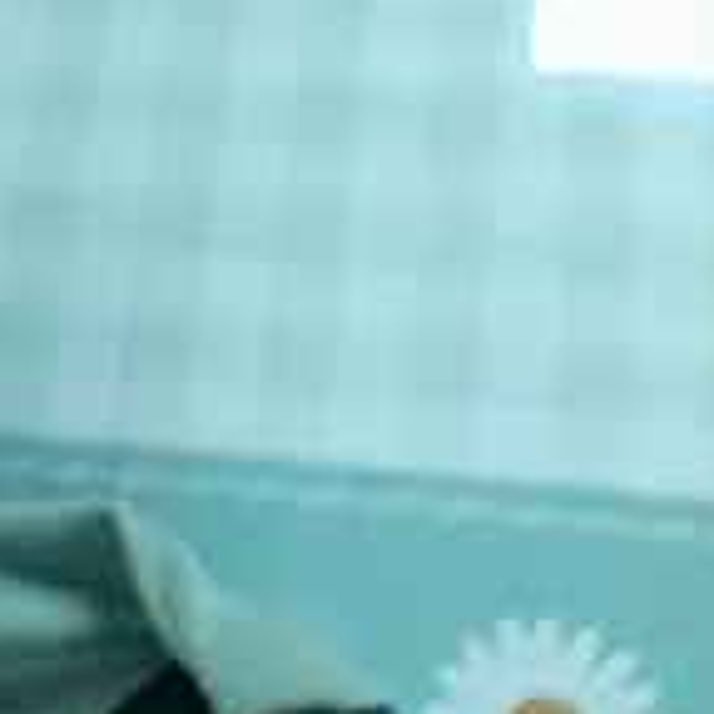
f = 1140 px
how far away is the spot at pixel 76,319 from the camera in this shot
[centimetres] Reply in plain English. Measured from the camera, the spot at pixel 76,319 is 63.1 cm away.
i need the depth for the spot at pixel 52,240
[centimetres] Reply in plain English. Relative to the camera, the spot at pixel 52,240 sits at a depth of 64.5 cm.
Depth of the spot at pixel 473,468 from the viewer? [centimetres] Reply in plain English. In camera coordinates, the spot at pixel 473,468 has a depth of 60.8 cm.
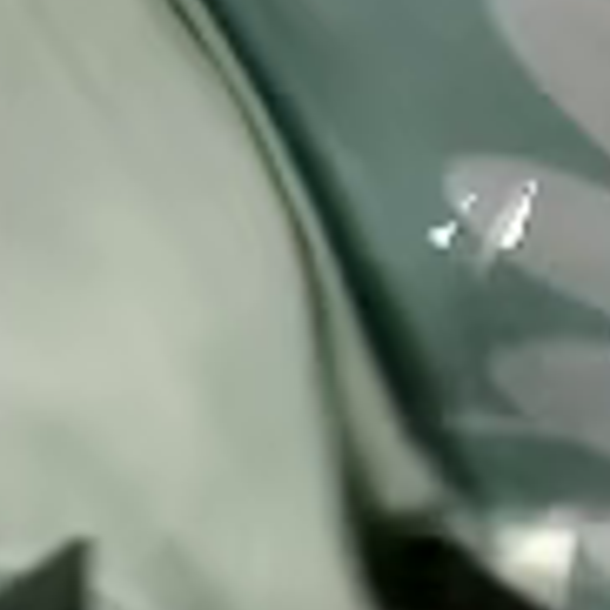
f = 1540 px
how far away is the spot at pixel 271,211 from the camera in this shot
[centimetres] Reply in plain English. Measured from the camera, the spot at pixel 271,211 is 15.9 cm away.
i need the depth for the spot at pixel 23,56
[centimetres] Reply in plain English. Relative to the camera, the spot at pixel 23,56 sits at a depth of 16.5 cm.
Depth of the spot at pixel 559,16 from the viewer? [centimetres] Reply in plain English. In camera coordinates, the spot at pixel 559,16 has a depth of 11.6 cm.
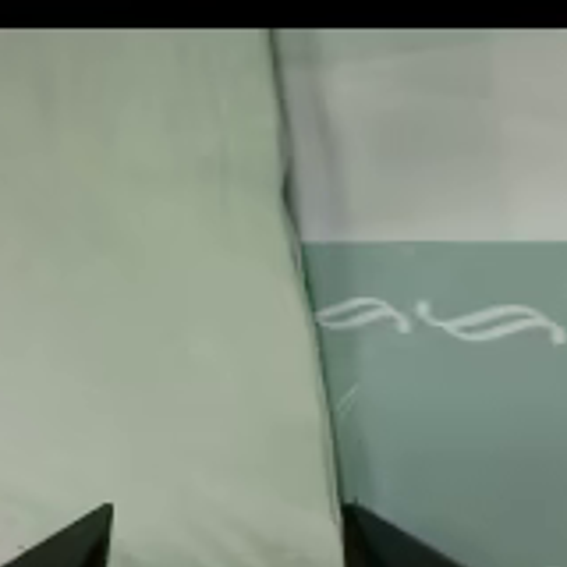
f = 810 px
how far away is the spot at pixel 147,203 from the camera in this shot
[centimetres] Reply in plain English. Measured from the camera, the spot at pixel 147,203 is 22.9 cm away.
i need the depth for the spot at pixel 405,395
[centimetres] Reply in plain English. Relative to the camera, the spot at pixel 405,395 sits at a depth of 20.8 cm.
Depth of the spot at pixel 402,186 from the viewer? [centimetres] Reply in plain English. In camera coordinates, the spot at pixel 402,186 has a depth of 18.7 cm.
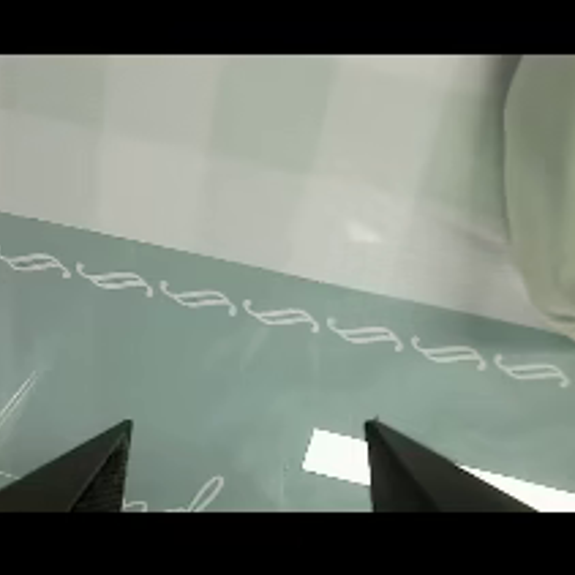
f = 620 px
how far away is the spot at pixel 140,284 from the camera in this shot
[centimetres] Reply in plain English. Measured from the camera, the spot at pixel 140,284 is 27.0 cm away.
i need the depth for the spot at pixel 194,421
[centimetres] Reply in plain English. Relative to the camera, the spot at pixel 194,421 sits at a depth of 28.9 cm.
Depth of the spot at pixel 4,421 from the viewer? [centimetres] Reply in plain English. In camera coordinates, the spot at pixel 4,421 has a depth of 29.2 cm.
